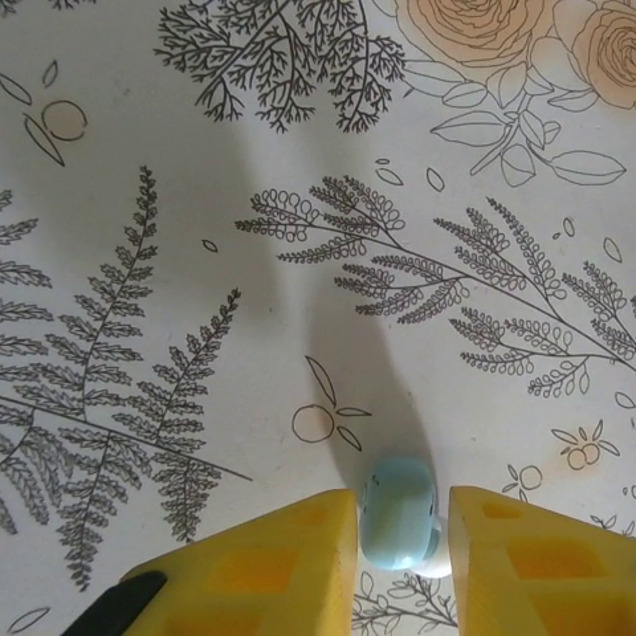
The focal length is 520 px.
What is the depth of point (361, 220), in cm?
10.9
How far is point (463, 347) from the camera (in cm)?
11.5
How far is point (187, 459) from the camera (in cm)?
10.0
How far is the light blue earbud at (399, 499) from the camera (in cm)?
10.1
